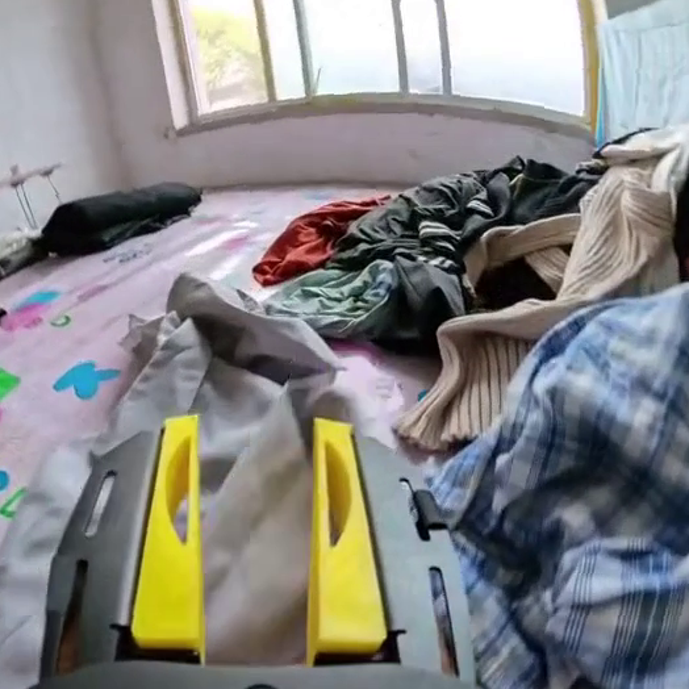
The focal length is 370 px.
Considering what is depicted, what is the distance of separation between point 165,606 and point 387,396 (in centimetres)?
33.8

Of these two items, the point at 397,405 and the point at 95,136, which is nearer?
the point at 397,405

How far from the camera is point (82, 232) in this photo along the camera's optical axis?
37.57 inches

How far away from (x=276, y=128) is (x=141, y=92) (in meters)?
0.978

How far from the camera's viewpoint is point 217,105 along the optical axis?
2.031 m

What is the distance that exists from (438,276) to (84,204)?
1085 millimetres

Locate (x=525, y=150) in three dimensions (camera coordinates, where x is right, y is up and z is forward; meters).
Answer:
(0.920, 0.961, 1.651)

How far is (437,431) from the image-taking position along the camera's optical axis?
12.66 inches

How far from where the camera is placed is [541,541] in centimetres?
19.4

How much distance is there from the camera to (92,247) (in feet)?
3.193

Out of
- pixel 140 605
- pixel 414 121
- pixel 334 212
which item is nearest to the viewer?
pixel 140 605

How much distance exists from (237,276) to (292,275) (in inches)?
4.15

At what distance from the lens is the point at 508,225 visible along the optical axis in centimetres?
62.7

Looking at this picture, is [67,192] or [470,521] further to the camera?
[67,192]

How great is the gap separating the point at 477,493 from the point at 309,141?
2.040 meters

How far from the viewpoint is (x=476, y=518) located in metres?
0.236

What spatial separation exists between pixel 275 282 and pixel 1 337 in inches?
21.15

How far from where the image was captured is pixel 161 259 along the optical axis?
0.823 metres

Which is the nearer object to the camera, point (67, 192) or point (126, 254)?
point (126, 254)

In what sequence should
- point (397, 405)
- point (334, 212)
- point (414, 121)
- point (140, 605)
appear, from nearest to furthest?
1. point (140, 605)
2. point (397, 405)
3. point (334, 212)
4. point (414, 121)

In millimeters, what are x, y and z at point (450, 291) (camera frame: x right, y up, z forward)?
(122, 62, 427)

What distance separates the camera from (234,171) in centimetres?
203.8

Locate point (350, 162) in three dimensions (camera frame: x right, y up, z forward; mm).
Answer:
(67, 956, 1882)
